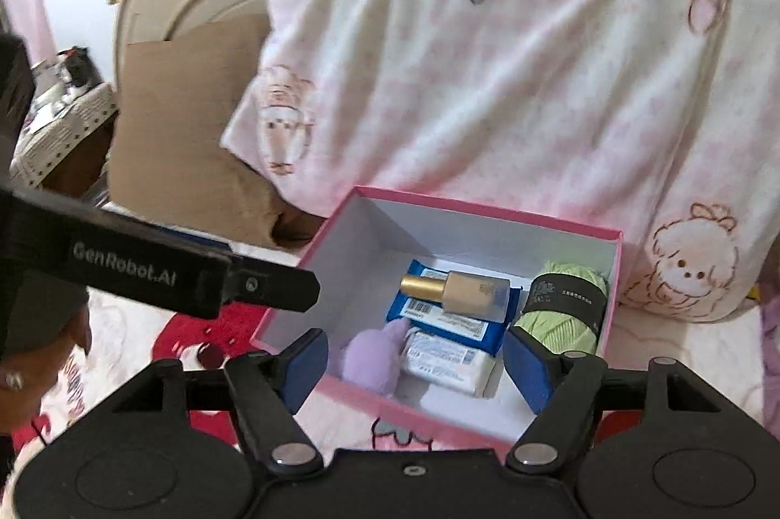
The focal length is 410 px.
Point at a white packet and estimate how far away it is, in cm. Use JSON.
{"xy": [447, 360], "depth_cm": 37.7}
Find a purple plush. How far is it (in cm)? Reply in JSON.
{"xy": [372, 354], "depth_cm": 37.3}
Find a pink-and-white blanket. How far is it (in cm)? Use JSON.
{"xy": [529, 71], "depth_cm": 31.6}
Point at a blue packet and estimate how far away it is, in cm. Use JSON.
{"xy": [447, 322], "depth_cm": 40.5}
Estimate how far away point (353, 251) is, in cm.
45.8
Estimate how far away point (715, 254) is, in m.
0.299
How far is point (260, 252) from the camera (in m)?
0.553
